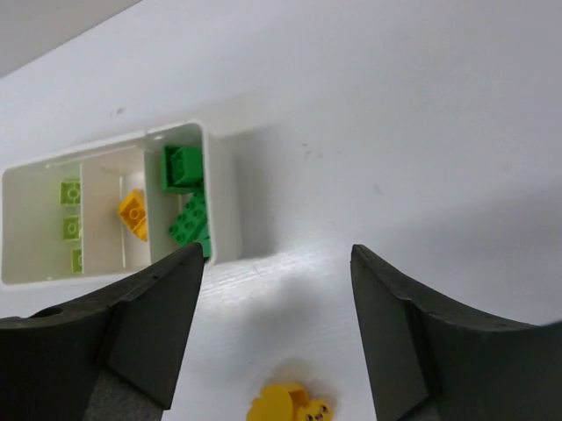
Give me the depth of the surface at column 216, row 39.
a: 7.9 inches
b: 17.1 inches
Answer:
b
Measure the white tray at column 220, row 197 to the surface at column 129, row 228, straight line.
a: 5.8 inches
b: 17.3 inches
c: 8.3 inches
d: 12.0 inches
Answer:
a
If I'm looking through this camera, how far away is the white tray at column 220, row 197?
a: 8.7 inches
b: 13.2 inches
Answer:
b
